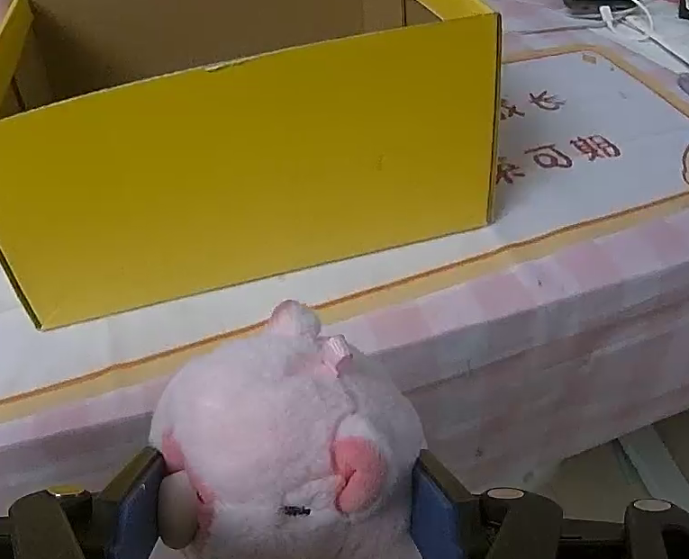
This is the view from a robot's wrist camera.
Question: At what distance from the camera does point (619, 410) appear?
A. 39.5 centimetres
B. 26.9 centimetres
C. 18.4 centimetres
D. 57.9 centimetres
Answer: A. 39.5 centimetres

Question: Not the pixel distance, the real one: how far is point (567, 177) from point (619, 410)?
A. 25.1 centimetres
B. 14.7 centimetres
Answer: B. 14.7 centimetres

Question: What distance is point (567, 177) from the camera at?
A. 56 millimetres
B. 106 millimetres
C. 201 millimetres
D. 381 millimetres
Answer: D. 381 millimetres

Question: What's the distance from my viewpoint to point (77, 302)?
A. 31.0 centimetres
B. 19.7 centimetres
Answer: A. 31.0 centimetres

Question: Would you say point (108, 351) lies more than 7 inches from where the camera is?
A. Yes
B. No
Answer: A. Yes

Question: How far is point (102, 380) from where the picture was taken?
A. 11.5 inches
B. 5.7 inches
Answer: A. 11.5 inches

